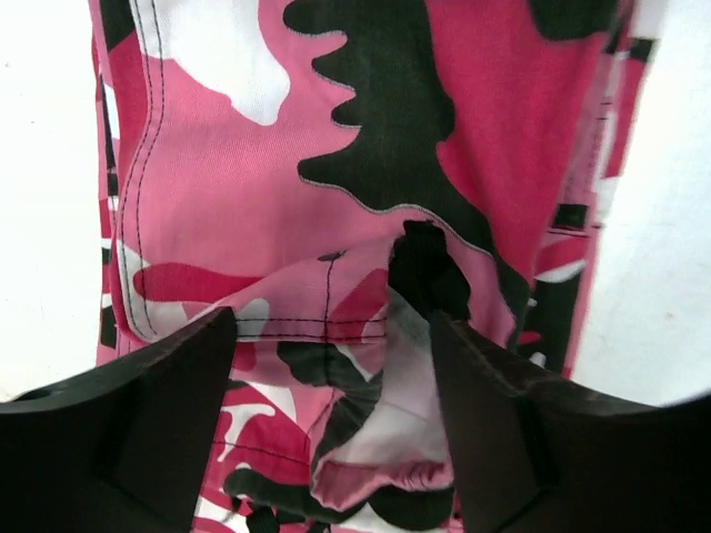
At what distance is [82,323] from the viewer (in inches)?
9.72

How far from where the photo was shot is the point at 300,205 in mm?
172

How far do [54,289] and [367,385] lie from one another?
7.51 inches

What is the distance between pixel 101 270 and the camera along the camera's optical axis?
0.232m

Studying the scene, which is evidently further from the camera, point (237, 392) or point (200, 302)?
point (237, 392)

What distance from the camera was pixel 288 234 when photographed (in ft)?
0.575

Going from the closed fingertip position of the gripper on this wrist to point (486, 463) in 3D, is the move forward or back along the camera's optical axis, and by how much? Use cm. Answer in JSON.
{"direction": "back", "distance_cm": 6.0}

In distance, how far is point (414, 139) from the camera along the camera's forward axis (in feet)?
0.514

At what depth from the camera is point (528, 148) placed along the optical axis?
0.465ft

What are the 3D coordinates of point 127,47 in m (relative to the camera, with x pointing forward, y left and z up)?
(0.168, 0.086, 0.087)

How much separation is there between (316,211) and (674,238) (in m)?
0.153

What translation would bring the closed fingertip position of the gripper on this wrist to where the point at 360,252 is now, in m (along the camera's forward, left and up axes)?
(0.007, -0.010, 0.023)

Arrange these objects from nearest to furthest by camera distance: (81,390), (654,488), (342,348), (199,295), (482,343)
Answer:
(654,488) < (81,390) < (482,343) < (342,348) < (199,295)

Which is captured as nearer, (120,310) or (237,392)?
(120,310)

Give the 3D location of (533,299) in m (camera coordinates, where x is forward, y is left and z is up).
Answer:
(0.189, -0.081, -0.012)

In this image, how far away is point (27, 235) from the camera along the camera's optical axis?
23.1 cm

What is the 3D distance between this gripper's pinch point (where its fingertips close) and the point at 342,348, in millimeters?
11

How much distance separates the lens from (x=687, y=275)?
0.190 metres

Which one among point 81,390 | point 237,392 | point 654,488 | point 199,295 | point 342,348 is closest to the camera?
point 654,488

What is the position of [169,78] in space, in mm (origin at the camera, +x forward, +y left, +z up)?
(169, 69, 75)

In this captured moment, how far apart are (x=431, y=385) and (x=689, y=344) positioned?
12.4 centimetres

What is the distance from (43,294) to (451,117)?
0.777 feet

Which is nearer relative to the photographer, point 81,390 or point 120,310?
point 81,390

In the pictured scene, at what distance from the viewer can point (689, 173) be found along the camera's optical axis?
0.175m

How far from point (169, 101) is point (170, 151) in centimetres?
2.0

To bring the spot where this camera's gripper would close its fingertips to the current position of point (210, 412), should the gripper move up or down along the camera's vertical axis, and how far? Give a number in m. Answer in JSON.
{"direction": "down", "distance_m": 0.024}
